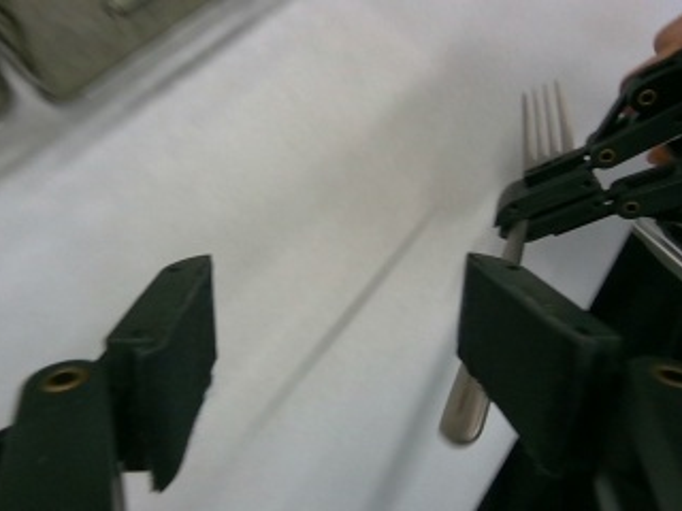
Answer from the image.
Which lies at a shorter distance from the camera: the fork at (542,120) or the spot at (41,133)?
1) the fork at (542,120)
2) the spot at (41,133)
2
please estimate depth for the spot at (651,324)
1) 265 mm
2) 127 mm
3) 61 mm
1
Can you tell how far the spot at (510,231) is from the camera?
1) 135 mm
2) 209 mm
2
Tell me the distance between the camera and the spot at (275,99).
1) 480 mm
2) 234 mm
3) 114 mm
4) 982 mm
2
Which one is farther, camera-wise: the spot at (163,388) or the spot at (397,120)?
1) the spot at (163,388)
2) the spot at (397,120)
2
